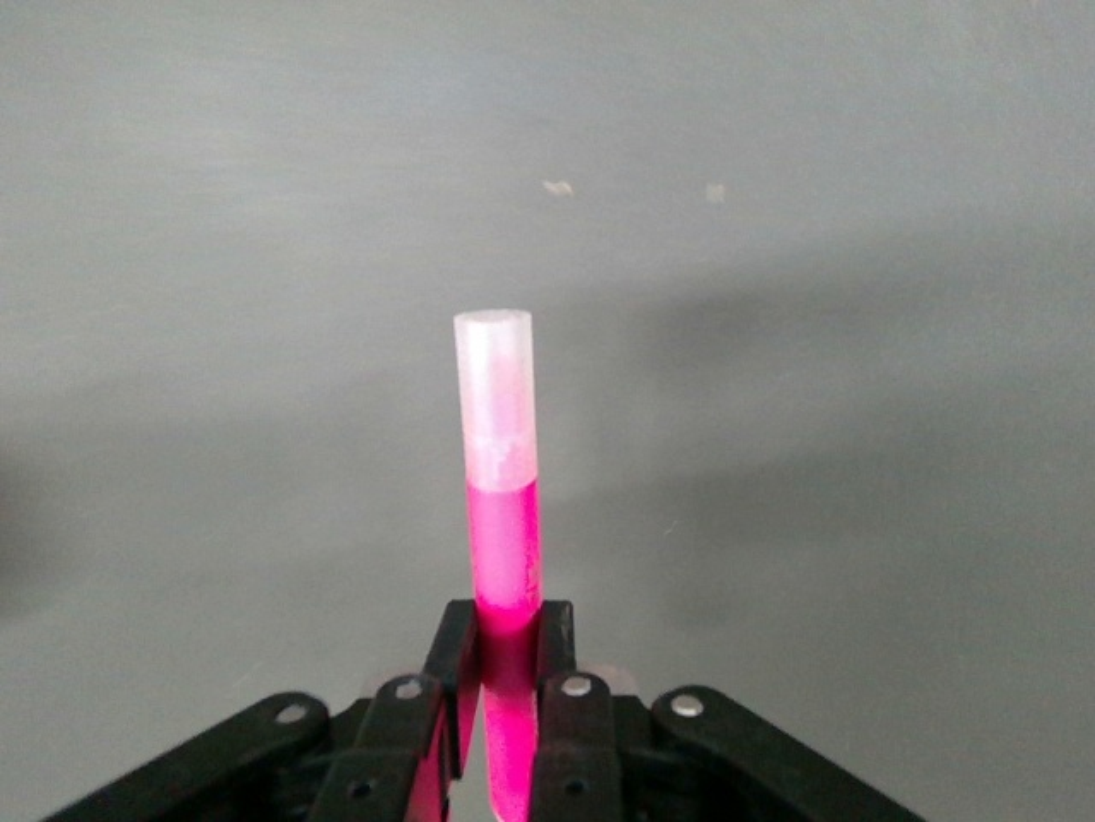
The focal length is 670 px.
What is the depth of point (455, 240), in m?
0.245
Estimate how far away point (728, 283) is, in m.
0.248
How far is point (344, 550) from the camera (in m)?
0.284
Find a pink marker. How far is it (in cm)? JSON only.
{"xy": [491, 338], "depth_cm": 13.1}
